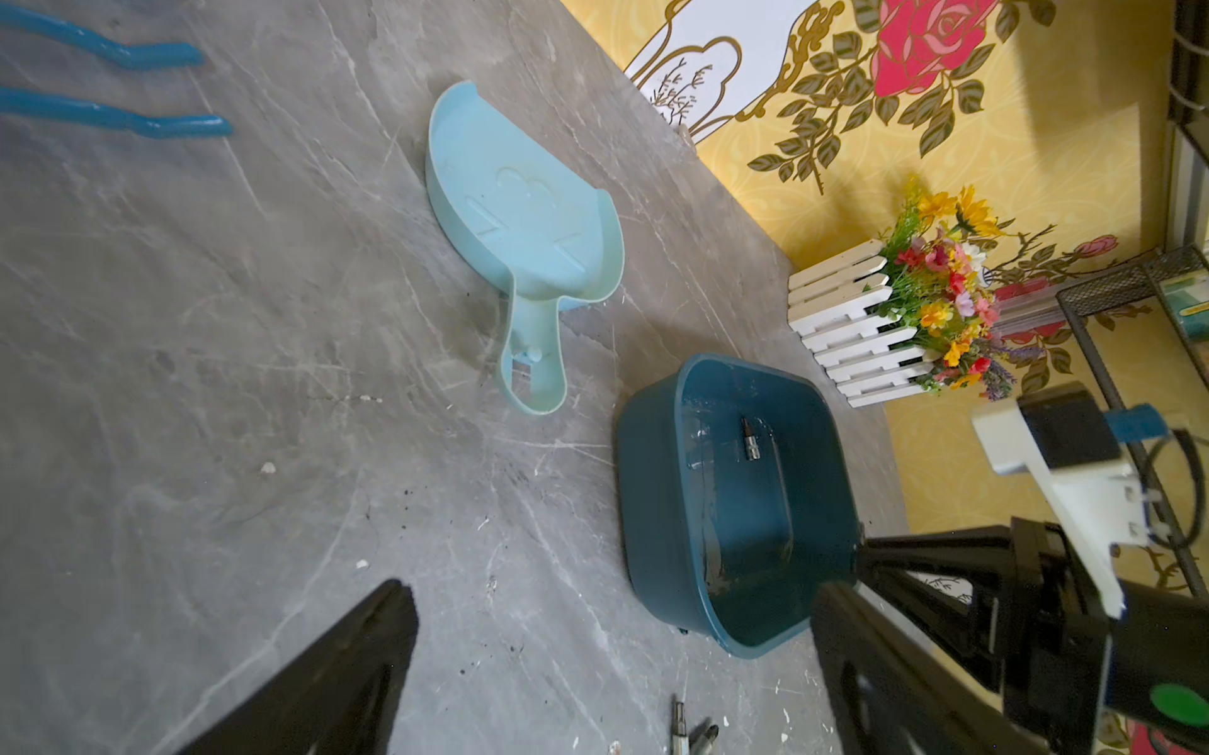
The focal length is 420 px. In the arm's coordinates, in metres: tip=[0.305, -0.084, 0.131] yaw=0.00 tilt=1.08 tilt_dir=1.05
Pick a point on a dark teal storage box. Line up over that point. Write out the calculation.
Dark teal storage box: at (740, 533)
Where the gripper would land: (404, 582)
Error right in the image ≈ 0.272 m
Error up in the image ≈ 0.026 m
Image right, in the arm's axes = (cos(yaw), sin(yaw)) = (cos(0.00), sin(0.00)) = (1.000, 0.000)
Image up, in the arm's axes = (-sin(yaw), cos(yaw)) = (0.000, 1.000)
Move = error right · image right + error up · image up = 0.272 · (1.000, 0.000) + 0.026 · (0.000, 1.000) = (0.272, 0.026) m
Goal = tip + move = (0.305, -0.084) + (0.272, 0.026) = (0.577, -0.058) m
Distance to move = √(0.272² + 0.026²) = 0.273 m
Lined up before the move (within 0.02 m)? 0.273 ≥ 0.02, so no
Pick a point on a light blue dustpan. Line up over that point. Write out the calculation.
Light blue dustpan: at (526, 221)
Where the gripper would land: (404, 582)
Error right in the image ≈ 0.042 m
Error up in the image ≈ 0.204 m
Image right, in the arm's axes = (cos(yaw), sin(yaw)) = (cos(0.00), sin(0.00)) = (1.000, 0.000)
Image up, in the arm's axes = (-sin(yaw), cos(yaw)) = (0.000, 1.000)
Move = error right · image right + error up · image up = 0.042 · (1.000, 0.000) + 0.204 · (0.000, 1.000) = (0.042, 0.204) m
Goal = tip + move = (0.305, -0.084) + (0.042, 0.204) = (0.347, 0.120) m
Distance to move = √(0.042² + 0.204²) = 0.208 m
Lined up before the move (within 0.02 m)? 0.208 ≥ 0.02, so no
